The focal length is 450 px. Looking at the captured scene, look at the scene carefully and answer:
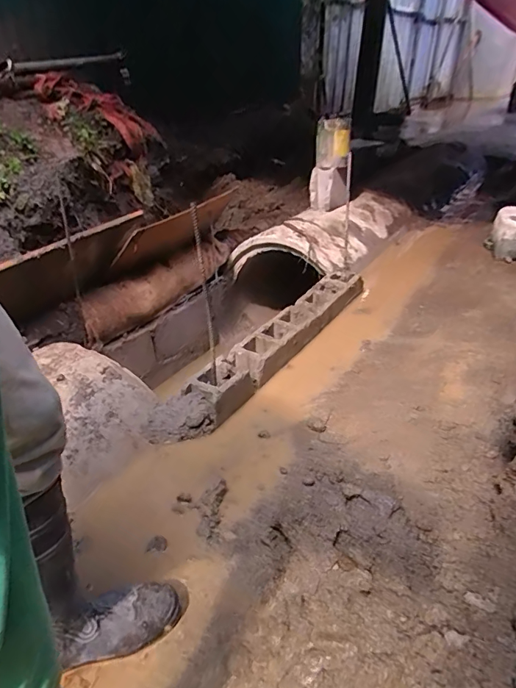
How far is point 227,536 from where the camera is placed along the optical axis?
0.88 meters

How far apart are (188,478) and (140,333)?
3.366 feet

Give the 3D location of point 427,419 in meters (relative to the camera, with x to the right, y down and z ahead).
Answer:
(0.444, 0.201, 1.185)

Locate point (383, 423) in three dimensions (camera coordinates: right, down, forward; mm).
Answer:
(328, 210, 1178)

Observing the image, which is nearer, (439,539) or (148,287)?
(439,539)

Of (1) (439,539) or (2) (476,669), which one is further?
(1) (439,539)

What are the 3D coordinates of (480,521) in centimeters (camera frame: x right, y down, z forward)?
(43.1, 34.6, 86.4)

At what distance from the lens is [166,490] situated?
98.6 centimetres

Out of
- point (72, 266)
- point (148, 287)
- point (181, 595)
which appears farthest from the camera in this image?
point (148, 287)

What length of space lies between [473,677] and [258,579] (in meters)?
0.37

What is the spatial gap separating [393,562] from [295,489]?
283 mm

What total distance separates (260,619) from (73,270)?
120.7 centimetres

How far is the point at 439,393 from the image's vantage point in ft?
4.20

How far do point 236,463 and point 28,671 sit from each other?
2.661 ft

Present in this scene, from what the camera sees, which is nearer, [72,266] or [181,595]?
[181,595]

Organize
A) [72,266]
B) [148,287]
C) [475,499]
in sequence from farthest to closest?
1. [148,287]
2. [72,266]
3. [475,499]

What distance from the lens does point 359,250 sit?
2194 mm

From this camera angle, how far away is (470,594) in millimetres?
731

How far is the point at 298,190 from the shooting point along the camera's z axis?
2.77 meters

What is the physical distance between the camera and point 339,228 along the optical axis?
2.26 m

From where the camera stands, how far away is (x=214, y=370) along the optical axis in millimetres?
1230

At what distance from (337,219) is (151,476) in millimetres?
1715

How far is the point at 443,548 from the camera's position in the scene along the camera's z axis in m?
0.84
